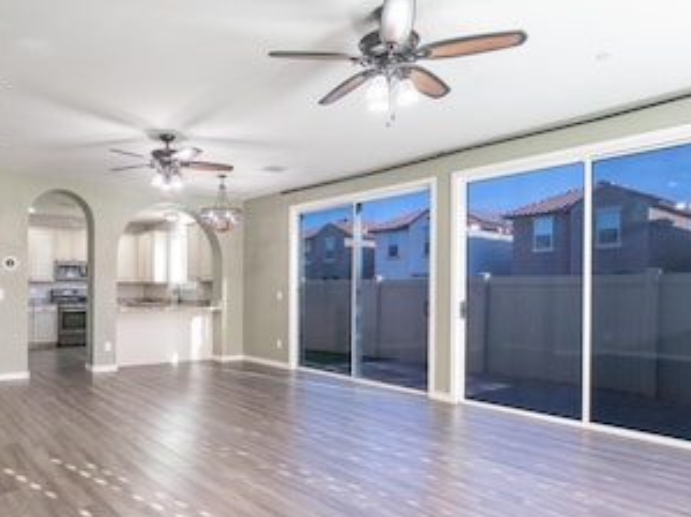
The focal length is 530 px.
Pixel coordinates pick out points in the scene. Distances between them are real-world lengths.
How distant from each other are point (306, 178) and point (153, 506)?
5321 mm

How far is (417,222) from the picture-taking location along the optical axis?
7.01 metres

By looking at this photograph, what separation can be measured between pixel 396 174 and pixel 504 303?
79.5 inches

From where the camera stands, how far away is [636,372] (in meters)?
5.49

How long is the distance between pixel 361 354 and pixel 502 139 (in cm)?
340

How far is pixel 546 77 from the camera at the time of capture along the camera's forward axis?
4144 mm

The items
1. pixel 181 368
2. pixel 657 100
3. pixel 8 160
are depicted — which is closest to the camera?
pixel 657 100

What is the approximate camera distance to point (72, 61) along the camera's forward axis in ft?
11.2

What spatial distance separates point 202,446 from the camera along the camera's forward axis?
3918 millimetres

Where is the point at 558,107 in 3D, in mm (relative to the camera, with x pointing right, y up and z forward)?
(1700, 1246, 4813)

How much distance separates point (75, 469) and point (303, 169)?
15.1 feet

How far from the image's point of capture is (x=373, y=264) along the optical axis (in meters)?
7.51

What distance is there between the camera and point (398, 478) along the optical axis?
3.47 m

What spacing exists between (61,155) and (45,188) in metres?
1.25

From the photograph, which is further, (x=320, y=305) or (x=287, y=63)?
(x=320, y=305)

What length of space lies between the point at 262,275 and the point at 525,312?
4111 mm

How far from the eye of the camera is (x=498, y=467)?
12.5 ft

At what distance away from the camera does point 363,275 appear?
7569mm

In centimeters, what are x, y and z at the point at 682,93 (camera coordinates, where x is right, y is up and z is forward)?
(252, 125, 459)

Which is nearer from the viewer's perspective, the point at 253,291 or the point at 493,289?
the point at 493,289

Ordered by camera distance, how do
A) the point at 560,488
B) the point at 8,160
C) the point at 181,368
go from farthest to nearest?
the point at 181,368, the point at 8,160, the point at 560,488

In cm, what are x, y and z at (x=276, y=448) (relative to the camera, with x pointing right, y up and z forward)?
(-58, -149, 398)

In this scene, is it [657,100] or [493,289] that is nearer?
[657,100]
